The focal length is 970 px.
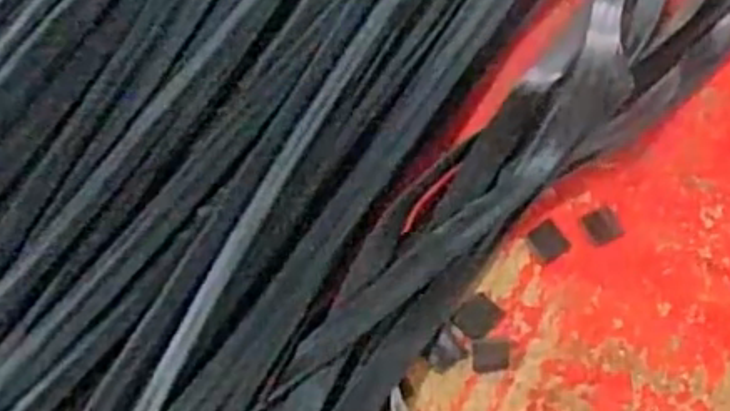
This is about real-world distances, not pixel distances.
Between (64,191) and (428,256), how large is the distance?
25.9 cm

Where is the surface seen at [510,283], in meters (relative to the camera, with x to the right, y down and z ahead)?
(0.104, 0.056, 0.686)

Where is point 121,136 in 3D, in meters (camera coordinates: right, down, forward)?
(-0.175, -0.050, 0.747)

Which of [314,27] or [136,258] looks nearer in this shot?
[136,258]

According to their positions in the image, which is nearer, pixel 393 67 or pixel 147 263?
pixel 147 263

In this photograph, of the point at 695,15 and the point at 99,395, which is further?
the point at 695,15

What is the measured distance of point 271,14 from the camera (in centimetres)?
79.9

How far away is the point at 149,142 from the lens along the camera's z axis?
0.744 meters

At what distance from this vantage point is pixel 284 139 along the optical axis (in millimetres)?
736

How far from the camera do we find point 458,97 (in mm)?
766

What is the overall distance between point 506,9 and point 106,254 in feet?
1.201

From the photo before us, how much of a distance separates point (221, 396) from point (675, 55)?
0.434 metres

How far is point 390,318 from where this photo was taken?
0.679 metres

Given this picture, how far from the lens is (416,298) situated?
2.253 ft

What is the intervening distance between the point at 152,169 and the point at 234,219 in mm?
74

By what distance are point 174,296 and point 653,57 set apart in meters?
0.408

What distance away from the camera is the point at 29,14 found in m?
0.820

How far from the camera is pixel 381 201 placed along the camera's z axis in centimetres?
71.7

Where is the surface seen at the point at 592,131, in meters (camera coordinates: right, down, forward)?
(0.171, -0.056, 0.718)

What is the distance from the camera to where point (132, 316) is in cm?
67.4

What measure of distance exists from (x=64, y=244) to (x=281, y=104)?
18.1cm
